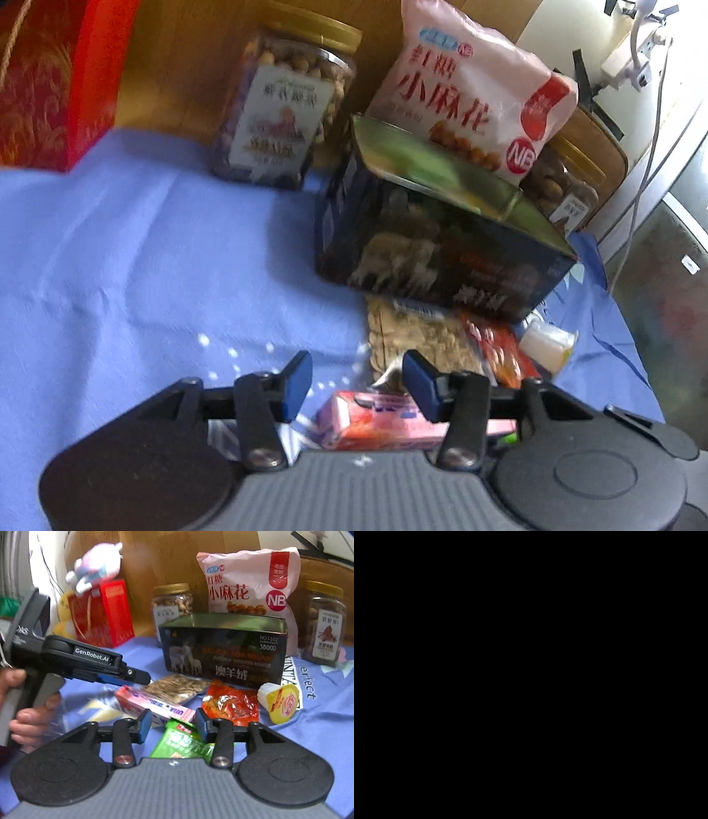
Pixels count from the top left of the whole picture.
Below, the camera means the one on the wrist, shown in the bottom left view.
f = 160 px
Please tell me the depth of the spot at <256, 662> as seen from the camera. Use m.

Approximately 0.204 m.

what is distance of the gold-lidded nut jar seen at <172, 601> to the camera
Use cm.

Approximately 35.7 cm.

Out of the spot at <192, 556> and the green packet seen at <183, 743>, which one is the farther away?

The spot at <192, 556>.

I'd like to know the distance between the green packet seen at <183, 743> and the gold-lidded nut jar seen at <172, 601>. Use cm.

Approximately 32.3 cm.

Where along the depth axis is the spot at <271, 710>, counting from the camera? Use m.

Approximately 0.150 m.

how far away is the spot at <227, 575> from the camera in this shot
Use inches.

Approximately 11.3 in.

